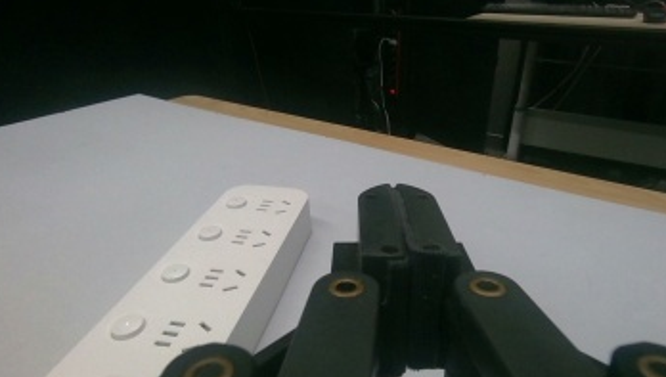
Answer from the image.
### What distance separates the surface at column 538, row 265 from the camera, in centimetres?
I'd say 29.8 cm.

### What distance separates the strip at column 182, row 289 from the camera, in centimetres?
I'd say 23.3 cm.

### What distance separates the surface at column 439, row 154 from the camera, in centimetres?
I'd say 51.7 cm.

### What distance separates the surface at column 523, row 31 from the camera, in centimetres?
I'd say 104.6 cm.

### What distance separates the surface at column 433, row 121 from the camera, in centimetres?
I'd say 213.4 cm.

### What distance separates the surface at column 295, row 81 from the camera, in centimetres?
I'd say 173.2 cm.

